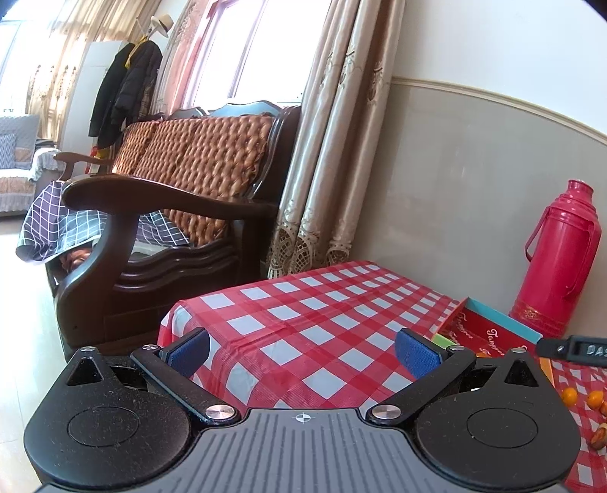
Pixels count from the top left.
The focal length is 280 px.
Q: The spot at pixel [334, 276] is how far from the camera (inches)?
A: Approximately 21.7 in.
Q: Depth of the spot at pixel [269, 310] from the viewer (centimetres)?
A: Approximately 35.6 cm.
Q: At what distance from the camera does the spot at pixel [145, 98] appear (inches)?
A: Approximately 59.0 in.
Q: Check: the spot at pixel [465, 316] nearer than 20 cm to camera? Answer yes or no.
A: No.
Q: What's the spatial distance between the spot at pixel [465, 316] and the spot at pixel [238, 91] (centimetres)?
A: Approximately 139.4 cm.
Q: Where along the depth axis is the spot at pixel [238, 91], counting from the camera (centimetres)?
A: Approximately 122.7 cm.
